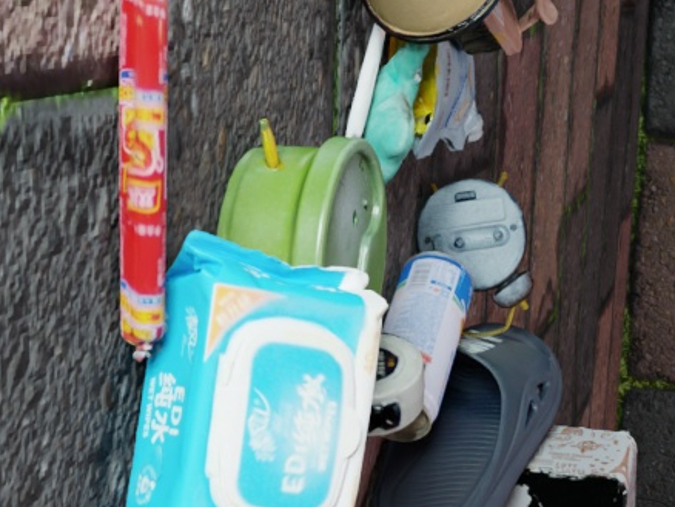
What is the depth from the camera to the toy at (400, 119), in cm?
86.9
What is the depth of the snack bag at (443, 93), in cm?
99.8
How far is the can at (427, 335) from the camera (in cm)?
96.7
